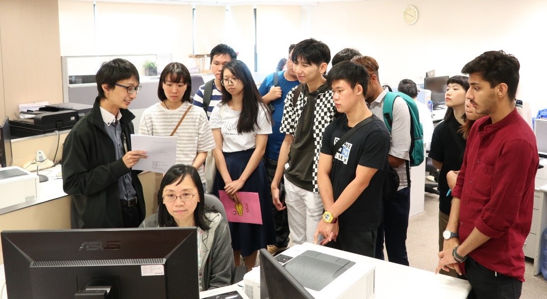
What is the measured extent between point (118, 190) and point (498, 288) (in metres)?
1.69

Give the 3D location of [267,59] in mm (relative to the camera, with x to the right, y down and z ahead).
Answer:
(-137, -1959, 10492)

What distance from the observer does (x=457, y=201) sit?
2.04m

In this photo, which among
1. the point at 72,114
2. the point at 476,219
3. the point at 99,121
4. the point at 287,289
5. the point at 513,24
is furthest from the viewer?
the point at 513,24

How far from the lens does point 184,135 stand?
9.04 ft

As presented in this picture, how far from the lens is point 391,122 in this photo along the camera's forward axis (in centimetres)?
262

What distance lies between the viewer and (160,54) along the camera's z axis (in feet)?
24.1

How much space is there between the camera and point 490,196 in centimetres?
178

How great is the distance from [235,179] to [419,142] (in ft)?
3.72

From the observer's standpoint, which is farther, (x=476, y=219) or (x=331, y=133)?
(x=331, y=133)

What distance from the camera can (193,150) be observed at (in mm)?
2773

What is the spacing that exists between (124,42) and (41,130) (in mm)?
5835

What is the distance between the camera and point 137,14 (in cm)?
895

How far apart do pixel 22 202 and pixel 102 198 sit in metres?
0.61

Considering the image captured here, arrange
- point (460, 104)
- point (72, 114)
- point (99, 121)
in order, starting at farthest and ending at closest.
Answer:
point (72, 114)
point (460, 104)
point (99, 121)

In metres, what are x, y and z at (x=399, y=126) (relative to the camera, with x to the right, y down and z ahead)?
(0.68, -0.12, 2.61)

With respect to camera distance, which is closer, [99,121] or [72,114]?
[99,121]

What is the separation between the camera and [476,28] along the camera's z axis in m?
7.59

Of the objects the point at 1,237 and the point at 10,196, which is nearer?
the point at 1,237

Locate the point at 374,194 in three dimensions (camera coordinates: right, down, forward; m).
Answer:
(0.49, 0.22, 2.35)

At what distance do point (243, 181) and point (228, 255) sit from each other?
0.90 m

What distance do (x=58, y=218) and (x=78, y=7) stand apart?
6744 mm

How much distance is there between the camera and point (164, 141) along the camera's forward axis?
7.67 ft
